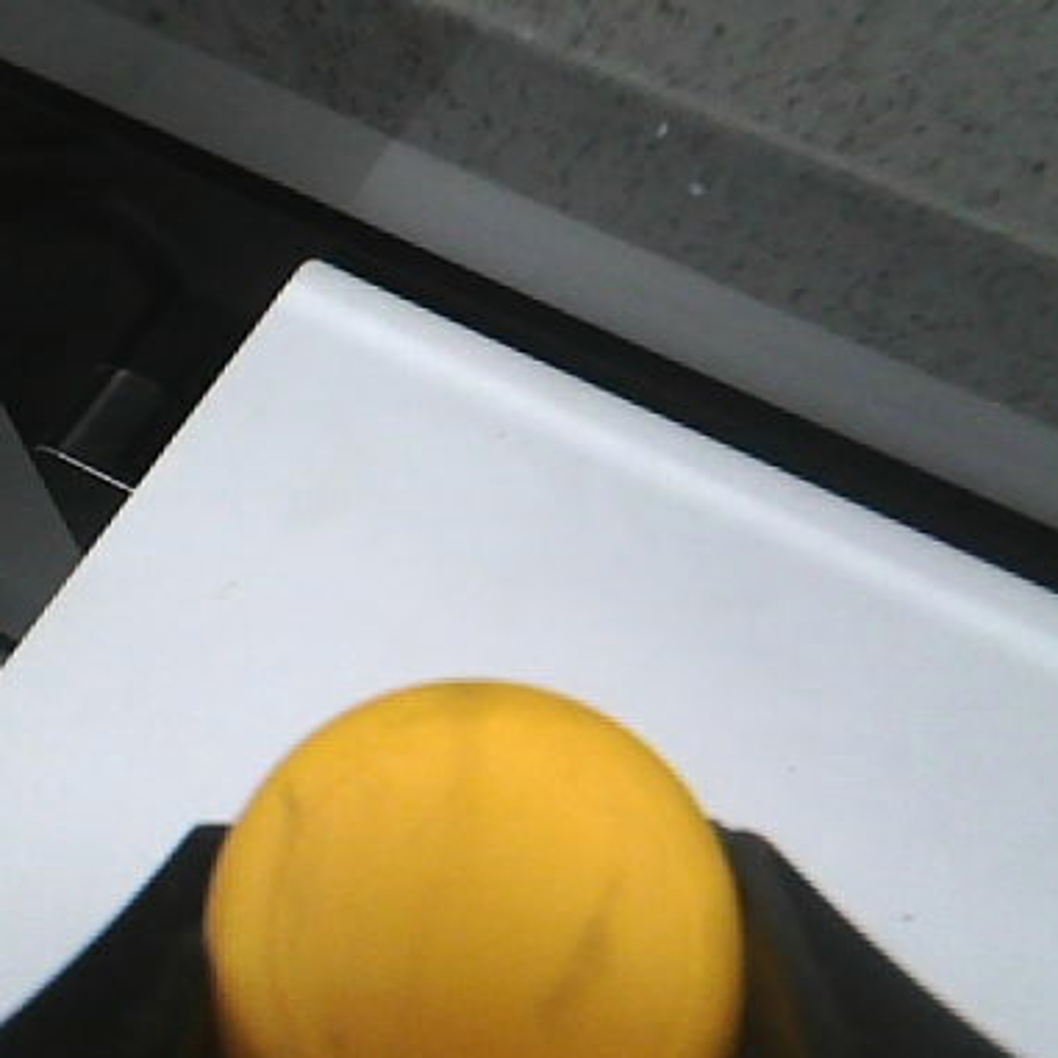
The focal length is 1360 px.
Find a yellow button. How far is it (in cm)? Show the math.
Location: (476, 945)
Edge pixels: (215, 966), (740, 966)
Apparent size = 740 - 215 = 525 px
Real size ≈ 3.8 cm
Depth = focal length × real size / apparent size = 1360 × 3.8 / 525 = 9.8 cm
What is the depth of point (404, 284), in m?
0.344
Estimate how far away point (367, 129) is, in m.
0.294
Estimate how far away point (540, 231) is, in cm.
29.7
